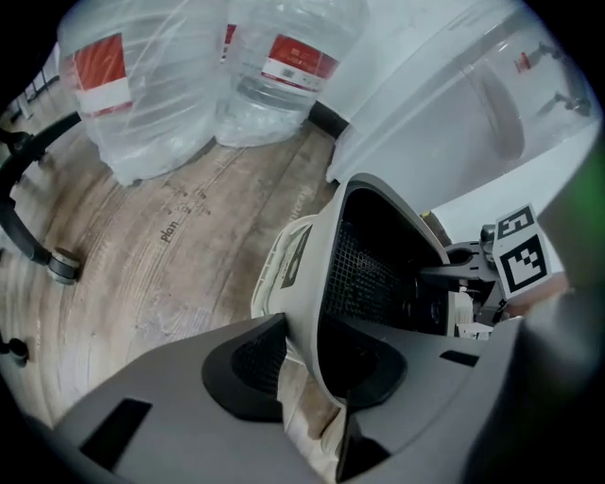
(1) From the camera, how far is point (x=186, y=238)? (in cm)
Solution: Around 19.7 centimeters.
(2) Point (x=246, y=226): more than 18 centimeters from the lens or not?
Solution: yes
(3) How far into the scene is point (x=198, y=198), counting from the camera? (in cm)
Solution: It's roughly 22.0 centimeters from the lens.
(4) I'd like the distance from the camera to point (x=196, y=253). (in cm)
Solution: 19.9 centimeters, roughly.
(5) depth of point (x=182, y=149)
(in cm)
Solution: About 19.1 centimeters.
(6) Which is the far one, point (x=235, y=221) or point (x=280, y=331)?
Solution: That would be point (x=235, y=221).
(7) Could you tell me how far apart point (x=196, y=253) and point (x=198, y=198) really are? (in cm)
Solution: It's about 10.4 centimeters.
(8) Q: distance between point (x=246, y=226) and point (x=235, y=221)? (in cm)
Solution: Somewhere around 2.1 centimeters.
